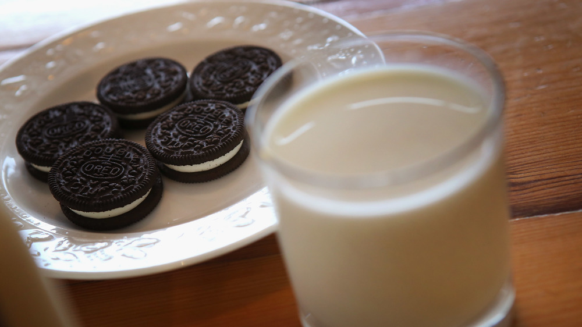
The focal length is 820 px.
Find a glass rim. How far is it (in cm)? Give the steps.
Pixel: (391, 173)
Endpoints: (252, 150), (503, 92)
Size in pixels = sqrt((503 - 252)^2 + (150 - 92)^2) = 258 px
Physical size: about 7.3 cm
Depth = focal length * physical size / size in pixels = 820 * 7.3 / 258 = 23.2 cm
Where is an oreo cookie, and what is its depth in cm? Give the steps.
Pixel: (106, 183)
Endpoints: (49, 187), (161, 181)
Size in pixels = sqrt((161 - 49)^2 + (187 - 181)^2) = 112 px
Physical size: about 4.8 cm
Depth = focal length * physical size / size in pixels = 820 * 4.8 / 112 = 35.1 cm
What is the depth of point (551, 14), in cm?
40.1
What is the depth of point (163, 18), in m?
0.466
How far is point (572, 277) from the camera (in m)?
0.275
